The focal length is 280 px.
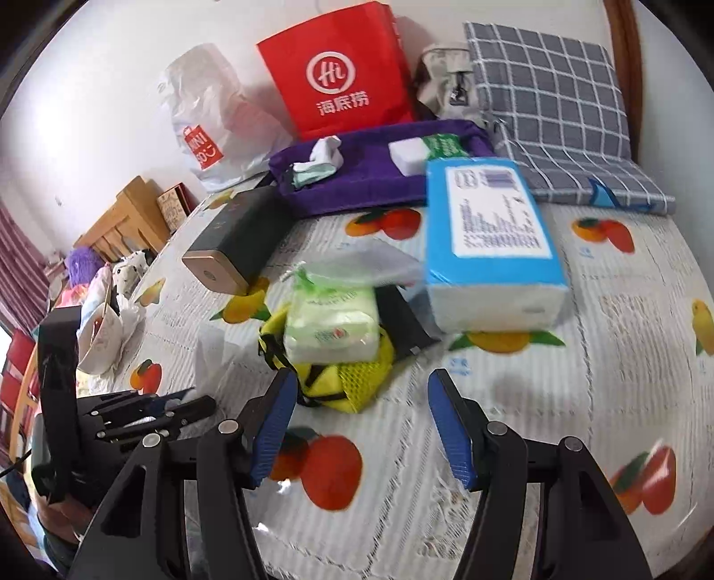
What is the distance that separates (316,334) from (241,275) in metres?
0.158

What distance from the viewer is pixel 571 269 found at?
188 millimetres

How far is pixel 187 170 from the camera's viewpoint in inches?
27.25

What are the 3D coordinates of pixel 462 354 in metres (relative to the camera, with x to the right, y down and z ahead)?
(0.068, 0.035, 0.178)

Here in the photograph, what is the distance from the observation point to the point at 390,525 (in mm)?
124

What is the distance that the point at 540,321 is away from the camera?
0.160 metres

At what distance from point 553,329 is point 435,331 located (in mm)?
91

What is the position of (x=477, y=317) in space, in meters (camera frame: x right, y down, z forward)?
(0.075, 0.009, 0.170)

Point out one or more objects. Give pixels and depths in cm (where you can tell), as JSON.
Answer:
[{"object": "box", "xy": [236, 236], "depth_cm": 25.3}, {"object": "yellow mesh bag", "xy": [338, 374]}, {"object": "wipes pack", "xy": [330, 325], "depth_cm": 15.7}, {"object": "grey checked cushion", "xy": [549, 103], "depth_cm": 24.4}, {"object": "purple cloth", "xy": [370, 178]}, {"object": "tablecloth", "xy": [602, 357]}]

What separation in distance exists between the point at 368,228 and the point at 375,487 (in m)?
0.244

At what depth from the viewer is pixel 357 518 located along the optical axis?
5.14 inches

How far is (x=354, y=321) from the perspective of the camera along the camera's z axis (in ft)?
0.517

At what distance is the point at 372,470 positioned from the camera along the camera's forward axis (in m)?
0.149

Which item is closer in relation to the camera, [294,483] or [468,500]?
[468,500]

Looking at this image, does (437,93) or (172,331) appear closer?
(172,331)

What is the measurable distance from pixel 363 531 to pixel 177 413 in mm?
155

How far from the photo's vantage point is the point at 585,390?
13.2 cm

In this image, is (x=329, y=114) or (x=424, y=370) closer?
(x=424, y=370)
